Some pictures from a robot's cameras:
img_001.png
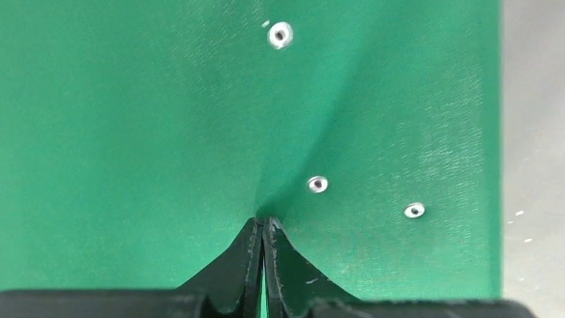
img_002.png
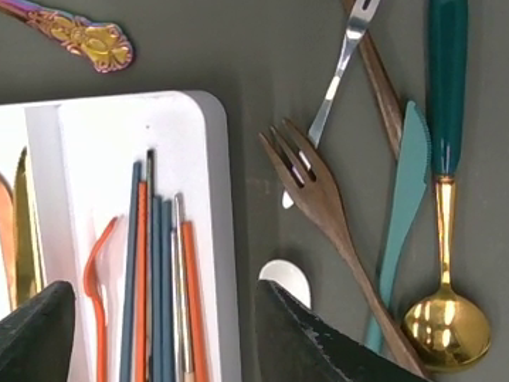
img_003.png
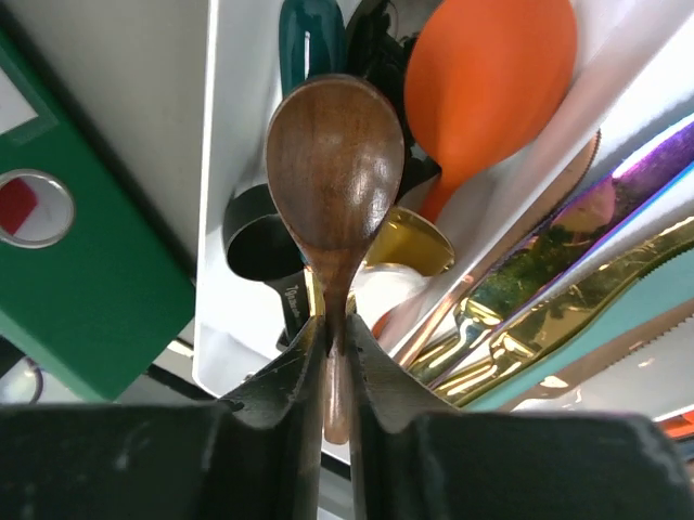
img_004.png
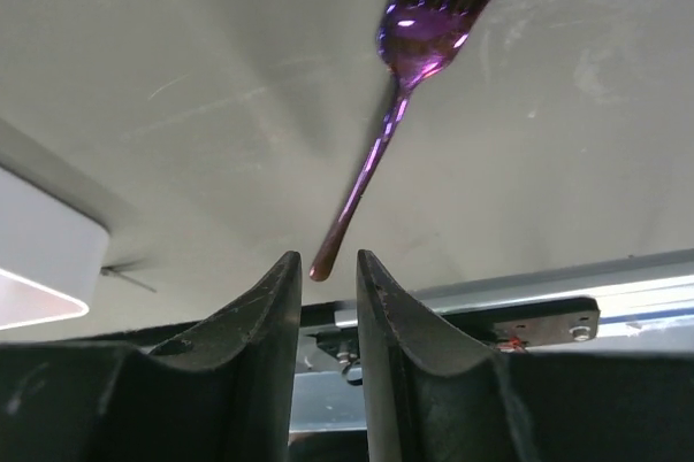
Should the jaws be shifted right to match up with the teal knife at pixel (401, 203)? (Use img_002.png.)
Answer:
Yes
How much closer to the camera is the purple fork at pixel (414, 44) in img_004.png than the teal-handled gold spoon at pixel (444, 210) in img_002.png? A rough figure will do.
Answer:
13 centimeters
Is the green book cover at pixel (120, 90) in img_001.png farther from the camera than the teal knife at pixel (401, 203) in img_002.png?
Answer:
No
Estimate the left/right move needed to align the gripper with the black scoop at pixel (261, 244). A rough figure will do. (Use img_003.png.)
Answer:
Left 3 centimeters
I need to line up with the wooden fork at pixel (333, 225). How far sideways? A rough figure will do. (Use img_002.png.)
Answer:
Right 8 centimeters
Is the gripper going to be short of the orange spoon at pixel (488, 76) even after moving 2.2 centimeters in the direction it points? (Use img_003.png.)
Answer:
No
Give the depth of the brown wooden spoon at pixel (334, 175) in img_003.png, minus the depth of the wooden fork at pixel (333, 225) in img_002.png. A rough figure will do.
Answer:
-17 centimeters
